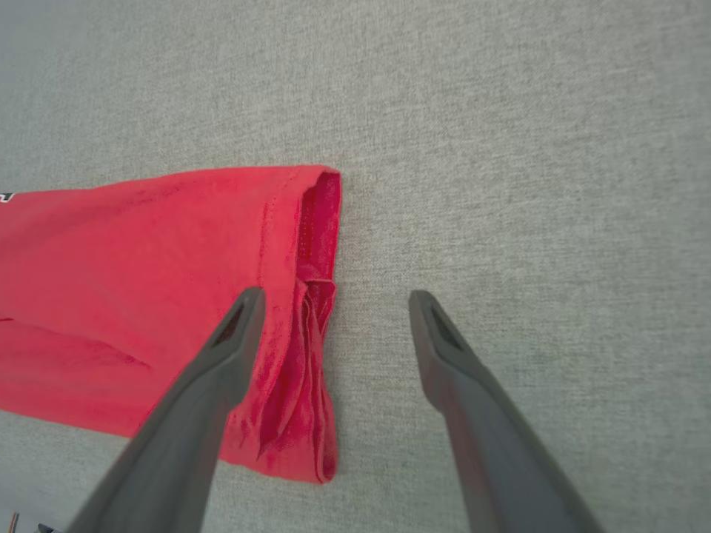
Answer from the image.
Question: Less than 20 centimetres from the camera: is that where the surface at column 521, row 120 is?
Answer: yes

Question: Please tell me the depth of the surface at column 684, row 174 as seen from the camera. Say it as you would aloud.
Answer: twelve centimetres

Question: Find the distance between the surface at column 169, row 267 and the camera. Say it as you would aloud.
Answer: sixteen centimetres

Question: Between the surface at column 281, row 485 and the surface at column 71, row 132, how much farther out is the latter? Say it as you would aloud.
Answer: six centimetres

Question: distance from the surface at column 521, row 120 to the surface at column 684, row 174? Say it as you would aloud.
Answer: five centimetres

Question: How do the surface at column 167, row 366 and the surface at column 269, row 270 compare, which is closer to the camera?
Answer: the surface at column 269, row 270

